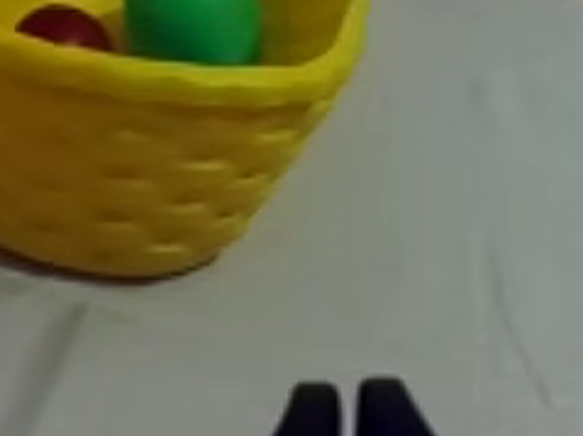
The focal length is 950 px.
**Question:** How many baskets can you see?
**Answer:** I can see one basket.

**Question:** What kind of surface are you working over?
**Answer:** A pale, greyish-white surface

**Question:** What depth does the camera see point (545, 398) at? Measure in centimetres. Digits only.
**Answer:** 35.4

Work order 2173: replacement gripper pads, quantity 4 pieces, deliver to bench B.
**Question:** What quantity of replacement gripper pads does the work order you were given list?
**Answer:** 4 pieces

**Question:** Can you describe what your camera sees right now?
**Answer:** A yellow container with a woven-look texture sits at the upper left, holding a green rounded object and a dark red one. The rest of the view is mostly a plain, pale surface. The two dark tips of my gripper show at the bottom edge.

